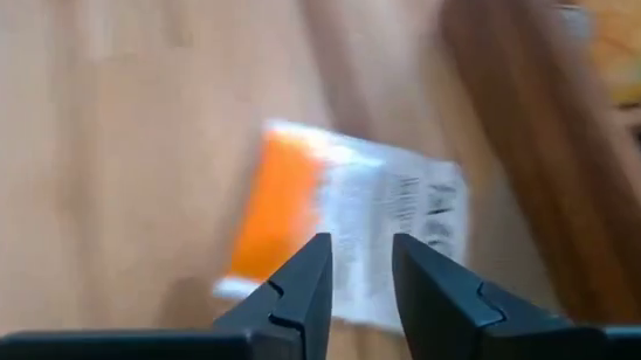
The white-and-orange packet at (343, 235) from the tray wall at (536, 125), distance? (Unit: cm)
The distance of the white-and-orange packet at (343, 235) from the tray wall at (536, 125) is about 7.9 centimetres.
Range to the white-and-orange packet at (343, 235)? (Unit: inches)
The distance from the camera to the white-and-orange packet at (343, 235) is 5.4 inches.
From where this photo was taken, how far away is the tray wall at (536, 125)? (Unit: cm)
The tray wall at (536, 125) is at a depth of 13.2 centimetres.
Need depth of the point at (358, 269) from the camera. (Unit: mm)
Seen from the camera, the point at (358, 269) lies at a depth of 133 millimetres.
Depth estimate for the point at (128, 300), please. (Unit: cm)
The distance between the lens and the point at (128, 300) is 12.9 centimetres.
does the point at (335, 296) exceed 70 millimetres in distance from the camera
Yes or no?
Yes.
